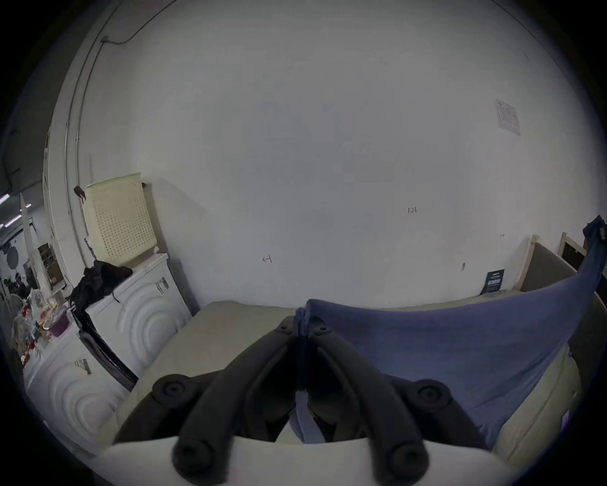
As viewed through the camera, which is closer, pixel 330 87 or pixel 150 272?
pixel 330 87

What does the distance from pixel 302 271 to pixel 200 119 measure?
88.6 cm

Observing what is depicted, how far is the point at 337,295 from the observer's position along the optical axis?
33.08 inches

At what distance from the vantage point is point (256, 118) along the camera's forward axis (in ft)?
1.960

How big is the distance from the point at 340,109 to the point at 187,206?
0.862 meters

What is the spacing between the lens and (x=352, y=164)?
2.016 feet

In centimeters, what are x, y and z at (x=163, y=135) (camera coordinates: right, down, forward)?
(-77.6, -59.8, 67.1)

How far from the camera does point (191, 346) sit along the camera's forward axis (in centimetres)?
63.7

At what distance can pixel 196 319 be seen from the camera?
0.811 metres

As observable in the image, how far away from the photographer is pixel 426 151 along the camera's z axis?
53.3cm

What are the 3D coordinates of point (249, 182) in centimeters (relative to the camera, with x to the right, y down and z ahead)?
(-22.8, -26.0, 70.8)

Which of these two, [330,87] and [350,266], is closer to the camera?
[330,87]

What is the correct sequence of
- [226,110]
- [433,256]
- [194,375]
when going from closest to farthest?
[194,375] → [226,110] → [433,256]

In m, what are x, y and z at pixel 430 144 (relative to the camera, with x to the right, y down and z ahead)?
(0.494, -0.389, 0.517)

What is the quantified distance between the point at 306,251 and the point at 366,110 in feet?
2.063

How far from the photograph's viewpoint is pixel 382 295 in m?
0.799

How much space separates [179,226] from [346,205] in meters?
0.906

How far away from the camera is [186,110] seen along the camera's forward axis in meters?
0.603

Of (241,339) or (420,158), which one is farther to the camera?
(241,339)

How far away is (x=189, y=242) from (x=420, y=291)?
1.266 m

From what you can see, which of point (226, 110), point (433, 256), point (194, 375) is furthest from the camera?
point (433, 256)

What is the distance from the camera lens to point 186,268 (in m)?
0.986

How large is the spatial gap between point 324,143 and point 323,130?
0.054 m
